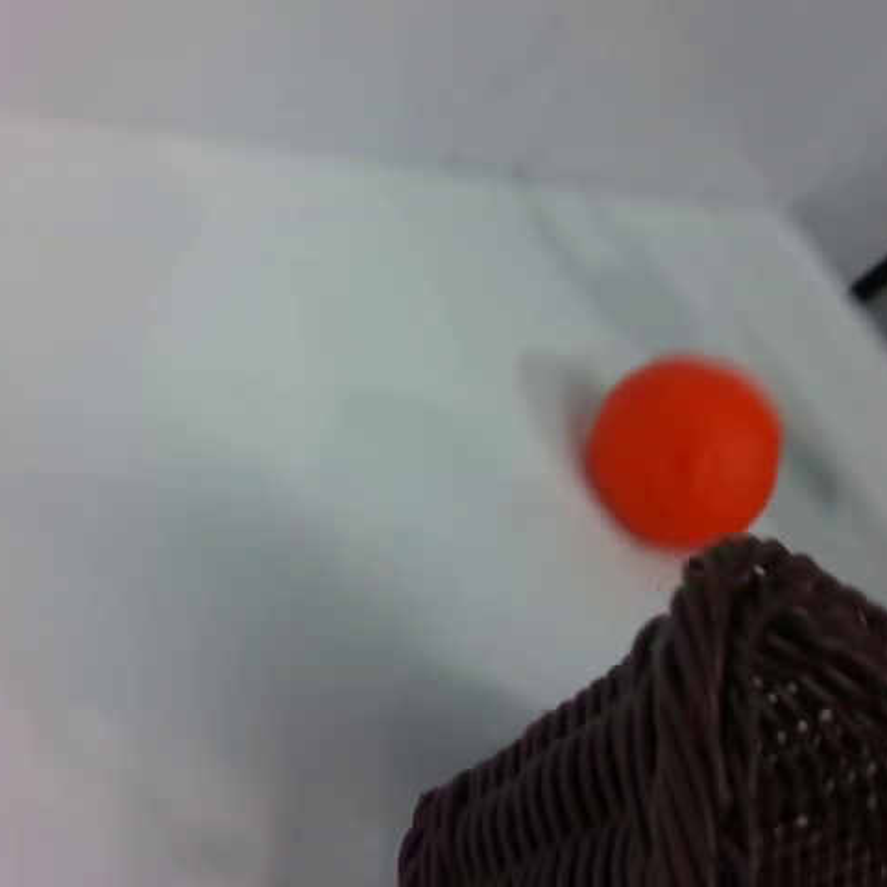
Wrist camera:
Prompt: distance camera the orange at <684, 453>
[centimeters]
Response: Roughly 45.3 centimeters.

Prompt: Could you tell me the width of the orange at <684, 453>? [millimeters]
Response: Roughly 77 millimeters.

